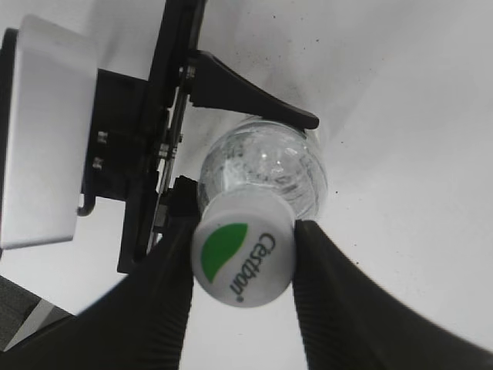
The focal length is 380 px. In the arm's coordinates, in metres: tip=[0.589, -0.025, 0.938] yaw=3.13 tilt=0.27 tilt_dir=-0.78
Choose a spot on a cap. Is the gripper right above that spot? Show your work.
Cap: at (243, 260)
Spot straight below the gripper: (244, 250)
Gap right in the image ≈ 0.003 m
Gap up in the image ≈ 0.005 m, after correcting for the viewing angle (in raw pixels, the point is below the landing spot)
Image right, in the arm's axes = (cos(yaw), sin(yaw)) = (cos(3.13), sin(3.13)) = (-1.000, 0.012)
Image up, in the arm's axes = (-sin(yaw), cos(yaw)) = (-0.012, -1.000)
Move = gap right * image right + gap up * image up = 0.003 * (-1.000, 0.012) + 0.005 * (-0.012, -1.000) = (-0.003, -0.005) m
Goal = tip + move = (0.589, -0.025) + (-0.003, -0.005) = (0.586, -0.030) m
Length of the move = sqrt((-0.003)^2 + (-0.005)^2) = 0.006 m
Lined up (within 0.02 m)? 0.006 < 0.02, so yes
